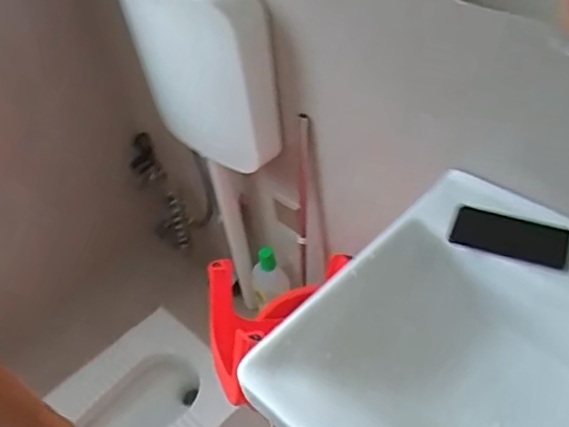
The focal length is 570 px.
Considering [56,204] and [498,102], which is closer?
[498,102]

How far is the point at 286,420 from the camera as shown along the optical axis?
67.3cm

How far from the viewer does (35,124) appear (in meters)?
2.182

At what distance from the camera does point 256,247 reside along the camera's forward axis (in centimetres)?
167.4

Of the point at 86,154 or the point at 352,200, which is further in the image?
the point at 86,154

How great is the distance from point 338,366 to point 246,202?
0.835m

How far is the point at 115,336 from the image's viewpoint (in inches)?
77.97

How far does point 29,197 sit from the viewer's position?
6.907ft

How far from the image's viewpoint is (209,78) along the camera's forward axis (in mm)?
1156

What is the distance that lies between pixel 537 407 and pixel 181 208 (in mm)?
1332

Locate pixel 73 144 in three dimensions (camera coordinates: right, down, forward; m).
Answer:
(-0.768, -0.250, 2.102)

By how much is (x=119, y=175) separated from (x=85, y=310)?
49.0 cm

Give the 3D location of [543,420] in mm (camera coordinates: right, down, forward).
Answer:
(340, 271, 746)

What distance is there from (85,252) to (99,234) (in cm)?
8.4

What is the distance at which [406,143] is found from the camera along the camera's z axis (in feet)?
3.423

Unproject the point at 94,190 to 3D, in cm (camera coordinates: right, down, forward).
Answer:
(-67.2, -8.1, 204.4)

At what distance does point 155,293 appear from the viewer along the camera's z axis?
1973 millimetres

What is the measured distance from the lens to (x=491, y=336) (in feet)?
2.626

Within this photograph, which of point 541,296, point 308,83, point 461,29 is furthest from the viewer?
point 308,83

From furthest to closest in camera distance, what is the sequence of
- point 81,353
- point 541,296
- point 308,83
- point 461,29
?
point 81,353 → point 308,83 → point 541,296 → point 461,29

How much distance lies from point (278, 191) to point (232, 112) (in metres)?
0.281

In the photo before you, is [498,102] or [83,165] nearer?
[498,102]

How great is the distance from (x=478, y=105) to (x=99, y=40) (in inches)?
59.00
